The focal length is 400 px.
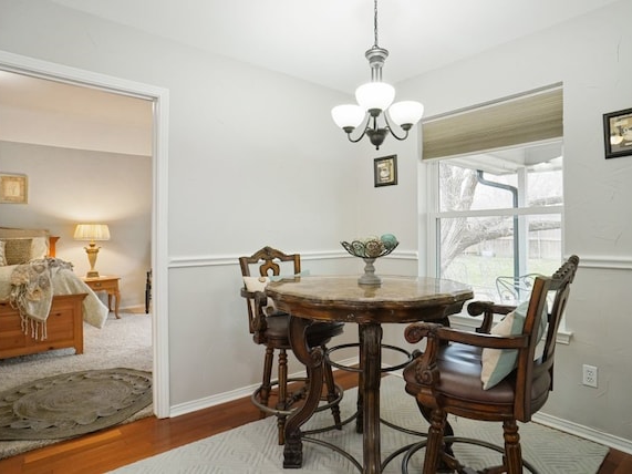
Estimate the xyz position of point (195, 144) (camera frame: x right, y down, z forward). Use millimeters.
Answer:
(-809, -619, 2717)

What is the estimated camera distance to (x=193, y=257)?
270 cm

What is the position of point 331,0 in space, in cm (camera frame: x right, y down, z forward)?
(8, -127, 217)

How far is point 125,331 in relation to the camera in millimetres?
4880

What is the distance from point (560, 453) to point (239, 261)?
2130 millimetres

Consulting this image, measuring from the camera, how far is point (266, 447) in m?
2.16

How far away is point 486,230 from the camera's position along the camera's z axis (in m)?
2.93

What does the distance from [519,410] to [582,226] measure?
4.63ft

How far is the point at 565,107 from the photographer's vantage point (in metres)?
2.36

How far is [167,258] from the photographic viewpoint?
258 cm

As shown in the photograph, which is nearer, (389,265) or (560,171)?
(560,171)

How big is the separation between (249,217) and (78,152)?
13.8ft

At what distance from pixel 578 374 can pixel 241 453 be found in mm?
1934

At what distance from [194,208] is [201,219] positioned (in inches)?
3.6

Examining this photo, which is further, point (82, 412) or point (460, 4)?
point (82, 412)

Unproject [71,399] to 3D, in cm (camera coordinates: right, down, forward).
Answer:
(-171, 113, 284)

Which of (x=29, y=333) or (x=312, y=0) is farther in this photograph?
(x=29, y=333)

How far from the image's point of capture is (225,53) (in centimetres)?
282

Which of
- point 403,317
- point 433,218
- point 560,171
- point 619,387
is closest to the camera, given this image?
point 403,317

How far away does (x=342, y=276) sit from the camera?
243 centimetres

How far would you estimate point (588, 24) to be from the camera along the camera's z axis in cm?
227

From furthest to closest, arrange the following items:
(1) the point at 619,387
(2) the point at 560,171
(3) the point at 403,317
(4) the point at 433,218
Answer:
(4) the point at 433,218 → (2) the point at 560,171 → (1) the point at 619,387 → (3) the point at 403,317

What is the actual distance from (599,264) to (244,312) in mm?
2248
